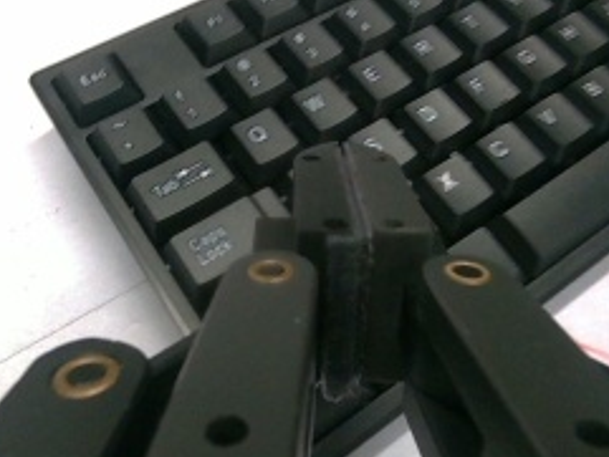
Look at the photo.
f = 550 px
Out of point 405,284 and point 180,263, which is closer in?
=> Point 405,284 is closer to the camera.
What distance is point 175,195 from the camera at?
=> About 132 millimeters from the camera.
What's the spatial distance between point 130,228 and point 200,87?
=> approx 43 millimeters
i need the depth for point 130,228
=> Somewhere near 131 millimeters.
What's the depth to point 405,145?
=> 142 millimeters or so.
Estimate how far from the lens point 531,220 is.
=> Roughly 136 millimeters.
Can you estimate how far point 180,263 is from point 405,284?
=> Looks like 61 millimeters.
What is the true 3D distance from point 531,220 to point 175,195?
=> Approximately 88 millimeters.
